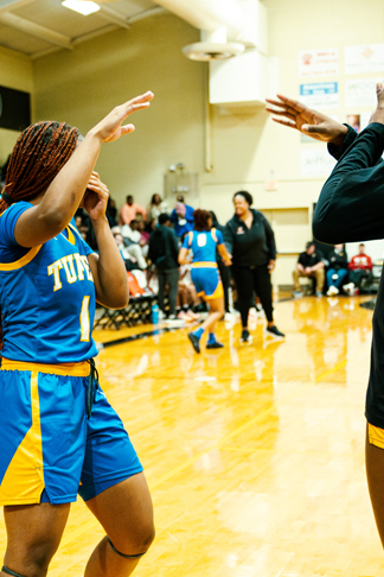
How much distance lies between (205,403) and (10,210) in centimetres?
527

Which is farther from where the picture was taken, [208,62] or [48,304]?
[208,62]

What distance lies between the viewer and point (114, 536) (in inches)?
102

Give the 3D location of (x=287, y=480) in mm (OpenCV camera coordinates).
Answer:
(543, 1095, 5119)

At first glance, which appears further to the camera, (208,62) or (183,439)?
(208,62)

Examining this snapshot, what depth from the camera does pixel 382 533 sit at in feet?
6.71

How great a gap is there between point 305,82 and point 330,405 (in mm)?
14993

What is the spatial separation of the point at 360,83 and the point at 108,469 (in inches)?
760

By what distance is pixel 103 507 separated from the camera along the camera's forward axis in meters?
2.55

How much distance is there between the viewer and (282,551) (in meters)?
3.95

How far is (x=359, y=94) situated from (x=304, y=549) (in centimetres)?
1800

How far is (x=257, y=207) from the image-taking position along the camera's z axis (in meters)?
21.0

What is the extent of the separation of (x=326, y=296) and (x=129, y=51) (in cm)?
771

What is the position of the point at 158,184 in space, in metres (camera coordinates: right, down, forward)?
(-0.84, -2.54, 21.87)

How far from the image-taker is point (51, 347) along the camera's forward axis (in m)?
2.39

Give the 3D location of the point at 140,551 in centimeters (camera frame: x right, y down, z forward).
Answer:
(-15, 77, 261)

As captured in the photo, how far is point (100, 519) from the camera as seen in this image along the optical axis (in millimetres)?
2588

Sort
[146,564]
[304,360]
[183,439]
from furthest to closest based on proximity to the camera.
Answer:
[304,360], [183,439], [146,564]

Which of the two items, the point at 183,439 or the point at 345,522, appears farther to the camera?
the point at 183,439

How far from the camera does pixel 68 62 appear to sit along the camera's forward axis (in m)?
21.8

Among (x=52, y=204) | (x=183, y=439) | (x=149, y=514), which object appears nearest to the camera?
(x=52, y=204)

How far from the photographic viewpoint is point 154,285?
52.1 ft

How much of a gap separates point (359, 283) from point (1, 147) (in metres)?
8.47
